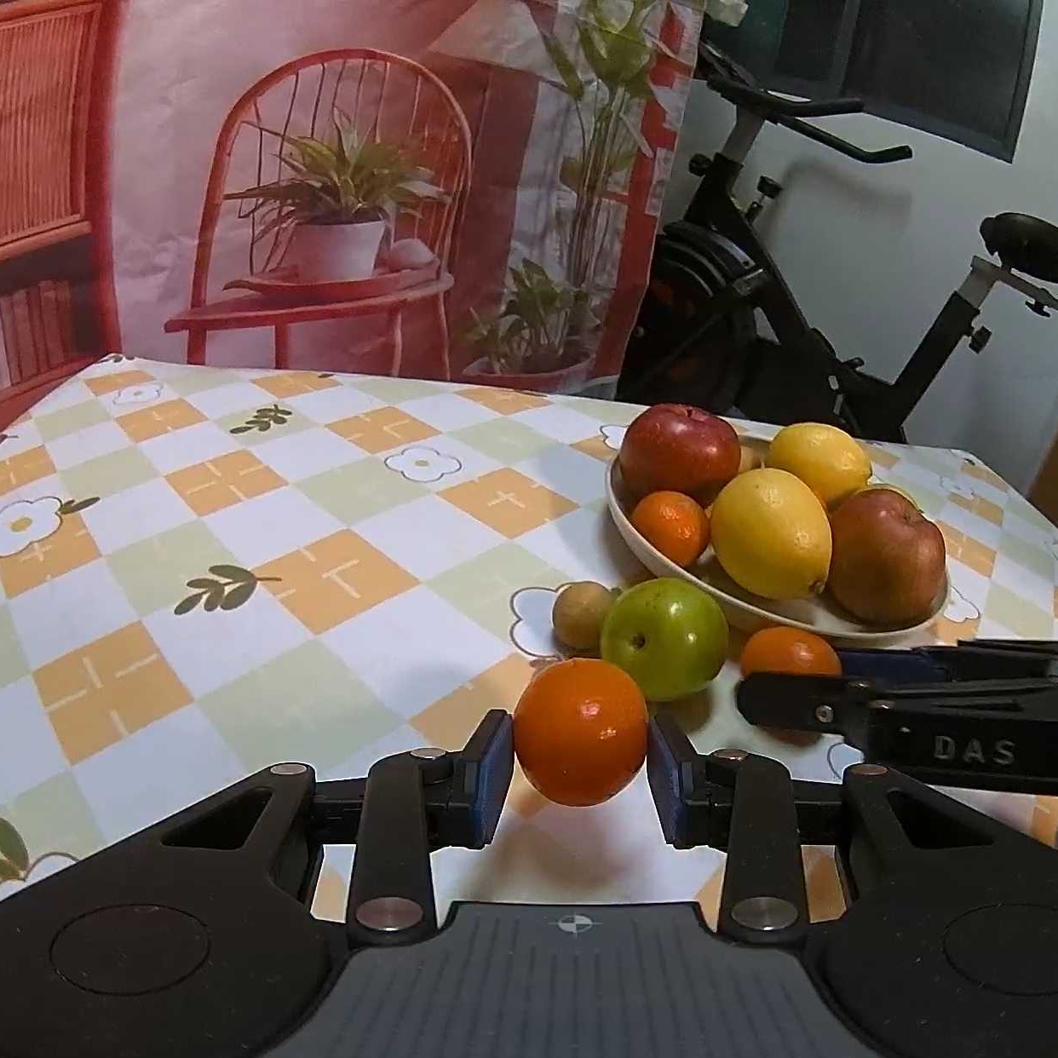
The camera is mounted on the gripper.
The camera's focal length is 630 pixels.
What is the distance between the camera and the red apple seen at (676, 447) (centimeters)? 29.9
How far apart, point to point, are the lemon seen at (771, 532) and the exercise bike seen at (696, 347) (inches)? 47.0
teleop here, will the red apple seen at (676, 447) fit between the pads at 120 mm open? Yes
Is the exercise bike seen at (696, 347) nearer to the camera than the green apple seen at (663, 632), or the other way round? green apple
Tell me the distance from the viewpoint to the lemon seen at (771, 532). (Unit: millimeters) 264
